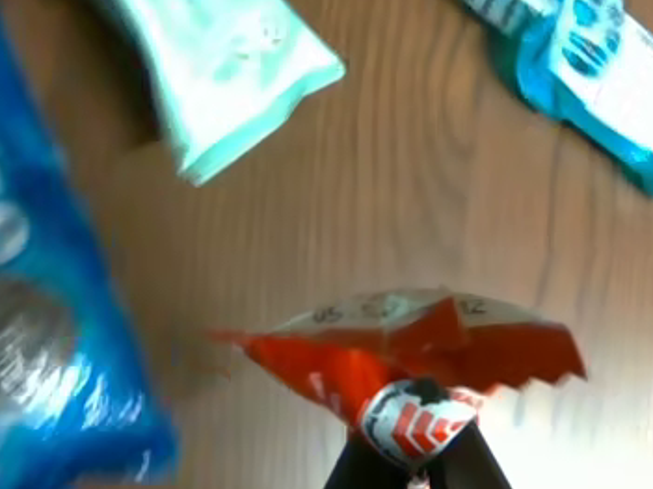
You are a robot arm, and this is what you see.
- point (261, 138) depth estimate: 254 millimeters
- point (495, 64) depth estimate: 299 millimeters
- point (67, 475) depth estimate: 204 millimeters
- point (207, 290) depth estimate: 241 millimeters
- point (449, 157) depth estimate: 284 millimeters
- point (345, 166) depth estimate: 265 millimeters
